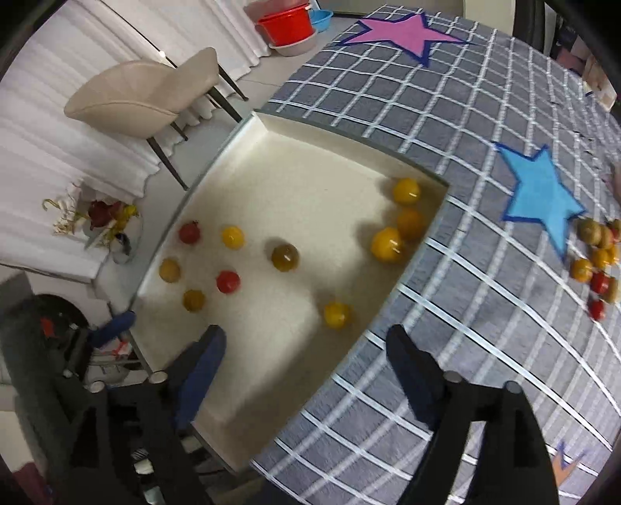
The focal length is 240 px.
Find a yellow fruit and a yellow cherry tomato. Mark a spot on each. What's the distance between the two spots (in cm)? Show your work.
Yellow fruit: at (406, 192), depth ≈ 16.5 cm
Yellow cherry tomato: at (335, 312), depth ≈ 16.8 cm
Difference across the image ≈ 10.6 cm
Depth difference = 16.8 − 16.5 = 0.3 cm
Distance = √(difference across the image² + depth difference²) = √(10.6² + 0.3²) = 10.6 cm
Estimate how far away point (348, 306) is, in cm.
17.7
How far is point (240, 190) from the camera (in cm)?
23.6
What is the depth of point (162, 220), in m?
1.13
